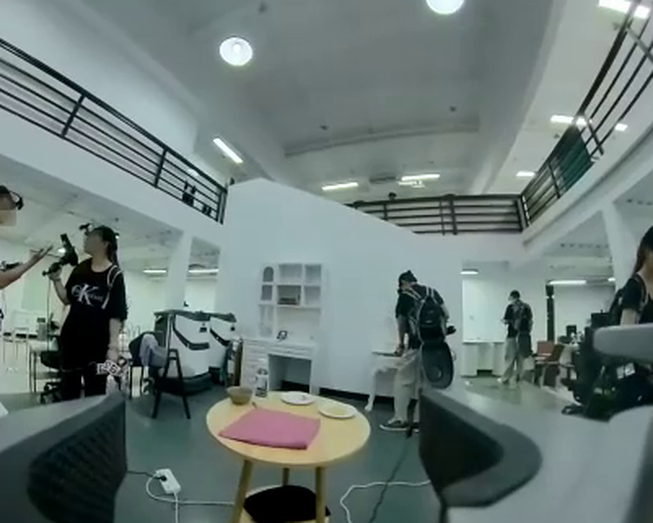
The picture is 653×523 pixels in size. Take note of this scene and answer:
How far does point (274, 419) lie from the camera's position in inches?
29.55

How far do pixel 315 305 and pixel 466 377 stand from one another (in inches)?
142.32

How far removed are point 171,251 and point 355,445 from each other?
3707mm

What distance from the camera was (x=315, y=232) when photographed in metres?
3.641

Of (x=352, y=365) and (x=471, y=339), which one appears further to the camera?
(x=471, y=339)

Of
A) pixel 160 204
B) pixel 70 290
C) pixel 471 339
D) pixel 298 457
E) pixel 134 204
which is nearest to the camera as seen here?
pixel 298 457

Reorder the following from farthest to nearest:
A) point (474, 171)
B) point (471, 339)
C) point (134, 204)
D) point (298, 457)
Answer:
point (474, 171), point (471, 339), point (134, 204), point (298, 457)

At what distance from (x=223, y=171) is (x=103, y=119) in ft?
9.513

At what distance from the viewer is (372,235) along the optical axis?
11.421ft

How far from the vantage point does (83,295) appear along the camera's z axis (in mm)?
1091

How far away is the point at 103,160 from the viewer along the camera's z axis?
2107 mm

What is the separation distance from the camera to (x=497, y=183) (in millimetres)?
5507

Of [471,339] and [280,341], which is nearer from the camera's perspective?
[280,341]

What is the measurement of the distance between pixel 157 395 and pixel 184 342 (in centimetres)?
76.2

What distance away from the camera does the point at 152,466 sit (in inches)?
39.72

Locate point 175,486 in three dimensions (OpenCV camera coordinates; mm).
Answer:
(-789, 1273, 891)

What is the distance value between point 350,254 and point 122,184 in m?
3.167

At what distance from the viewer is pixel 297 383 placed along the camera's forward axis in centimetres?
323.7

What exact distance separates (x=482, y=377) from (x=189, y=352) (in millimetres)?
5264

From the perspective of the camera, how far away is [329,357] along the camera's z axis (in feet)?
10.534

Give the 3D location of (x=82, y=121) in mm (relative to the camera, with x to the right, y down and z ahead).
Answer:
(-2738, -1742, 1802)

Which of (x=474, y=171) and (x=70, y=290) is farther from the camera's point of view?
(x=474, y=171)

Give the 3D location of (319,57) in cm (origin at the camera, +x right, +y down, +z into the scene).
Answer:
(2.8, -357.8, 370.3)
